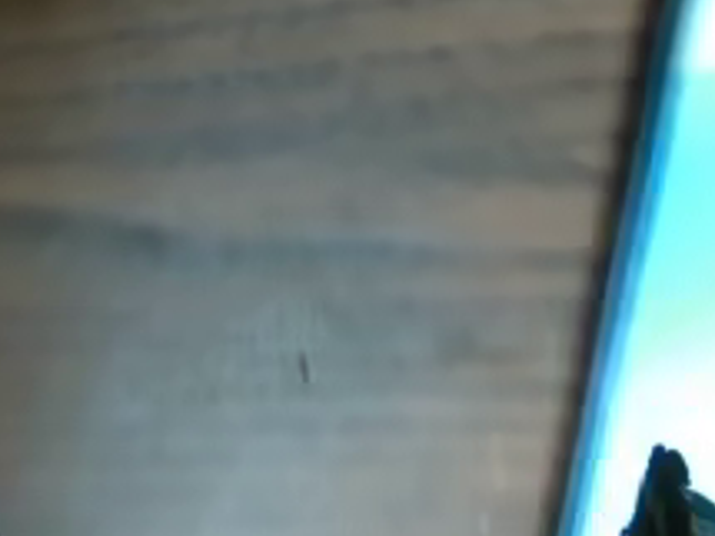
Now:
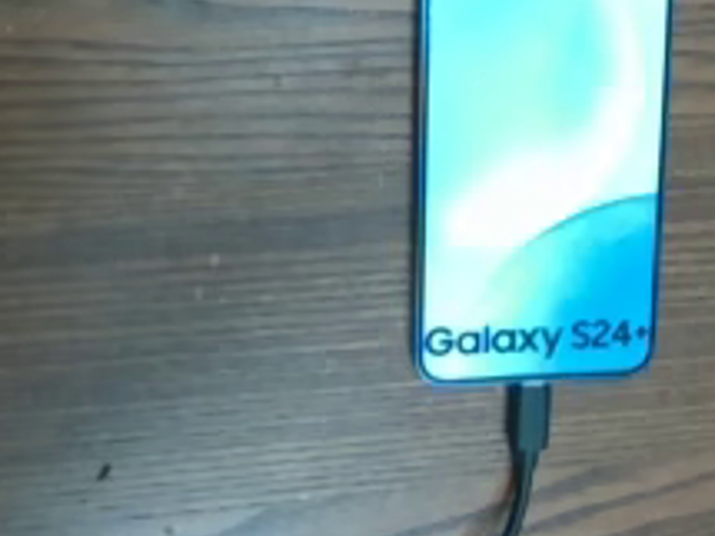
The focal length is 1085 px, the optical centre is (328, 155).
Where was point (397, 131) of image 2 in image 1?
[529, 452]
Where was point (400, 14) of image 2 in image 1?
[566, 257]
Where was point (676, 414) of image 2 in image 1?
out of view
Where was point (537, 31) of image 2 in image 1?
out of view
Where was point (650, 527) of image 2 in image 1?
out of view
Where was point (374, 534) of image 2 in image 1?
out of view
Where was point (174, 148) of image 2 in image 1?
[94, 478]
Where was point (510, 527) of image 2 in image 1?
out of view
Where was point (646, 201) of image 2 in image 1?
out of view
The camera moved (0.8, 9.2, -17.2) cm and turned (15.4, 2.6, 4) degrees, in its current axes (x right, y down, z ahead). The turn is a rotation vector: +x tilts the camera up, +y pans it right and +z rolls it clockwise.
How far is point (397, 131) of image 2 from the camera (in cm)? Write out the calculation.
Match in image 1: (529, 452)
Lens distortion: small
Without the rotation = (529, 452) rotated by (-15.4, -2.6, -4) degrees = (532, 779)
Shift in y = 779 - 131 = 648 px
Pixels from centre = 779 - 155 = 624 px
Depth = (focal length · move down - pixels from centre · move ahead) / shift = (1085 · 9.2 - 624 · (-17.2)) / 648 = (9982 - (-10732.8)) / 648 = 20714.8 / 648 = 32.0 cm
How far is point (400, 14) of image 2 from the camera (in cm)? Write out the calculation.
Match in image 1: (566, 257)
Lens distortion: small
Without the rotation = (566, 257) rotated by (-15.4, -2.6, -4) degrees = (545, 547)
Shift in y = 547 - 14 = 533 px
Pixels from centre = 547 - 155 = 392 px
Depth = (focal length · move down - pixels from centre · move ahead) / shift = (1085 · 9.2 - 392 · (-17.2)) / 533 = (9982 - (-6742.4)) / 533 = 16724.4 / 533 = 31.4 cm
